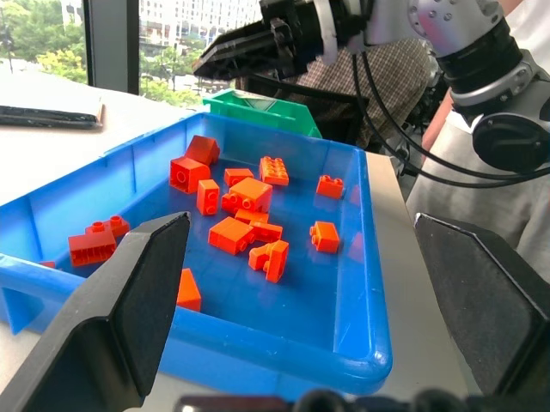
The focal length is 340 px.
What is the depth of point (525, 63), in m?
0.270
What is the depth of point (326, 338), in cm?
22.6
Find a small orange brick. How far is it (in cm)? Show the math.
Pixel: (331, 188)
Edges: (318, 183), (342, 190)
Size in the image = √((342 - 318)² + (190 - 183)²) = 25 px
Physical size ≈ 3.1 cm
Depth = focal length · physical size / size in the image = 340 · 3.1 / 25 = 42.2 cm
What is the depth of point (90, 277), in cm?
6.6
